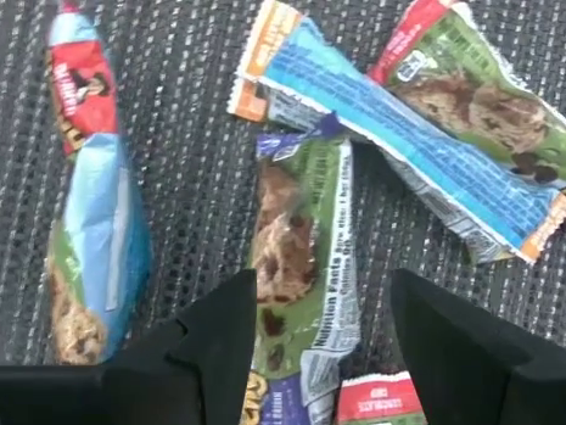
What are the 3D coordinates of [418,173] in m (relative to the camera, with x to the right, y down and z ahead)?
(0.045, -0.013, 0.130)

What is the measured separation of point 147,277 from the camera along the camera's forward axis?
149 mm

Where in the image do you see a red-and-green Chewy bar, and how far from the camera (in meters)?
(494, 111), 0.138 meters

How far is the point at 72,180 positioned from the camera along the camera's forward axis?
120mm

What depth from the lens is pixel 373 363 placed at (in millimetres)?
154

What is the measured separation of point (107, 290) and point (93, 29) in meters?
0.080

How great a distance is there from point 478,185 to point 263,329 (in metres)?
0.088

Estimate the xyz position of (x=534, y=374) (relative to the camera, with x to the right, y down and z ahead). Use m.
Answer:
(0.036, 0.023, 0.055)

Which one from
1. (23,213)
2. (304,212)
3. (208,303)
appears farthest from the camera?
(23,213)

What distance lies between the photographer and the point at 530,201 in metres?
0.136

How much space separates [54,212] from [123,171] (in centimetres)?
4.7

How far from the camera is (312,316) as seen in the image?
131mm

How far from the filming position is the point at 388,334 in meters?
0.155

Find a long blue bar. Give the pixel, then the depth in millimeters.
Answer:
[408,140], 129 millimeters

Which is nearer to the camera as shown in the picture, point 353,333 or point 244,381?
point 244,381

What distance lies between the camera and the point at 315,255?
12.7 centimetres

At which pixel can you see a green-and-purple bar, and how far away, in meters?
(304, 263), 0.128 meters

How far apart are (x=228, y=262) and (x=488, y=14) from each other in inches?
5.77

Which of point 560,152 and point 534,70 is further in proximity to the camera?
point 534,70

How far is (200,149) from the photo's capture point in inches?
6.05
